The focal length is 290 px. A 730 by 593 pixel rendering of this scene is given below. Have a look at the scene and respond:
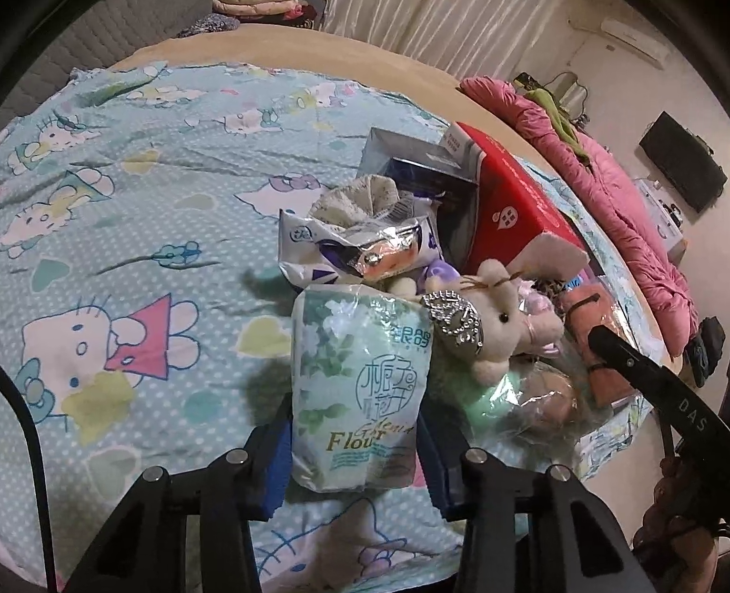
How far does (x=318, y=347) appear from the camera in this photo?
0.319 ft

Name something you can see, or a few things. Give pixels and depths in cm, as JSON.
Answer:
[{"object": "tissue pack", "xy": [359, 387], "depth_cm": 9.5}]

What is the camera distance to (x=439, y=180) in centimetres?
19.8

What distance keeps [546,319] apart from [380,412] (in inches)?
4.22

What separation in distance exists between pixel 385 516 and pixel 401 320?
93 mm

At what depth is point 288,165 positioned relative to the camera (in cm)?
24.3

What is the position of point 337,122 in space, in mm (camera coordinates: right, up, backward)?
(-35, 233, -339)

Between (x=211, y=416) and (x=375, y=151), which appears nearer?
(x=211, y=416)

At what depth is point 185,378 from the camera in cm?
11.3

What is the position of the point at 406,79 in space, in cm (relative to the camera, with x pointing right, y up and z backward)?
(12.8, 66.0, -69.8)

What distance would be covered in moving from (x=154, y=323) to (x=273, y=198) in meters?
0.131

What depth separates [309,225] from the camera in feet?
0.460

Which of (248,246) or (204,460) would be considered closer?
(204,460)

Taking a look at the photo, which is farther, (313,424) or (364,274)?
(364,274)

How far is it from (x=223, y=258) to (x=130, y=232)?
0.238 ft

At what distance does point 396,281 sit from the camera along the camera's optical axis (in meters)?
0.171

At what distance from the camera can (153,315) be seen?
0.123 m

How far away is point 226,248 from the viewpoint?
0.162 meters
